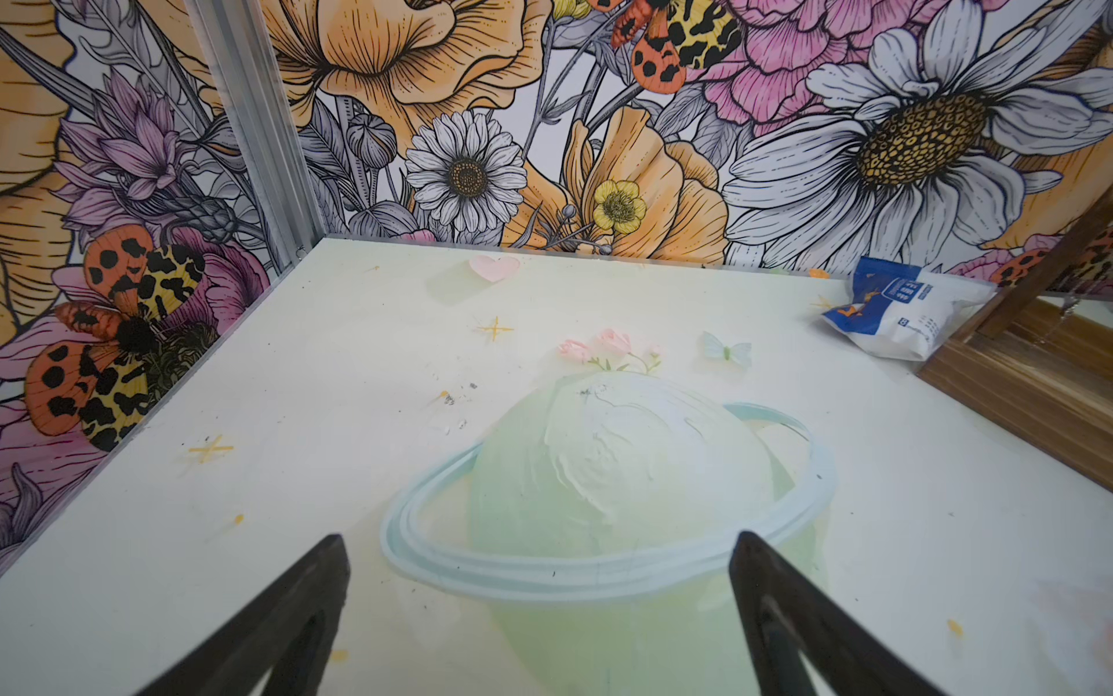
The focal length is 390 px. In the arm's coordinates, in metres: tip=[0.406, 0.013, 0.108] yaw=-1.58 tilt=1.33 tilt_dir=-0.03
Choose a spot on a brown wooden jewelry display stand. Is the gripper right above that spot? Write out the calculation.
Brown wooden jewelry display stand: pixel (1006, 380)
Spot straight below the gripper: (527, 669)
Error right in the image ≈ 0.331 m
Error up in the image ≈ 0.148 m
Image right, in the arm's axes = (cos(yaw), sin(yaw)) = (cos(-1.58), sin(-1.58)) = (-0.009, -1.000)
Image up, in the arm's axes = (-sin(yaw), cos(yaw)) = (1.000, -0.009)
Move = error right × image right + error up × image up = 0.331 × (-0.009, -1.000) + 0.148 × (1.000, -0.009) = (0.145, -0.332) m
Target = tip + move = (0.406, 0.013) + (0.145, -0.332) = (0.551, -0.319) m
Length of the move = √(0.145² + (-0.332)²) = 0.362 m
Lined up (within 0.02 m)? 0.362 ≥ 0.02, so no
